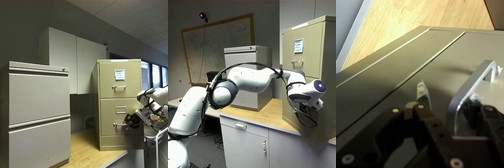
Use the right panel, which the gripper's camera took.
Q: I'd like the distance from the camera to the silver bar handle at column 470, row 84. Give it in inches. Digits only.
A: 6.4
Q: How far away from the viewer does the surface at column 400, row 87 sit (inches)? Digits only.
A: 8.6
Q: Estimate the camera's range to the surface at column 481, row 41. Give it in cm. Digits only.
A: 28.9
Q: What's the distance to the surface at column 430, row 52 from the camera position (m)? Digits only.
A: 0.286
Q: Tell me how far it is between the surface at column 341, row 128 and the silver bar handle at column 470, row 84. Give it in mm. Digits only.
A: 138
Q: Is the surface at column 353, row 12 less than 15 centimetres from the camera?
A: No.
